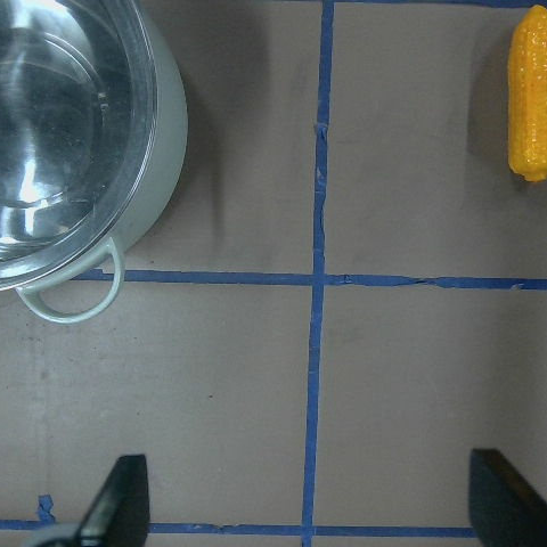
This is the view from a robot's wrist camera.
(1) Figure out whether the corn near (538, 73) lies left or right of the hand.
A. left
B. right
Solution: B
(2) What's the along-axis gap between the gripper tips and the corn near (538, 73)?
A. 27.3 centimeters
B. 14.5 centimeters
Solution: A
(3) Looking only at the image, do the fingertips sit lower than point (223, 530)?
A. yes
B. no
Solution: B
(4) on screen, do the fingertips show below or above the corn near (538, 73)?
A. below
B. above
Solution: A
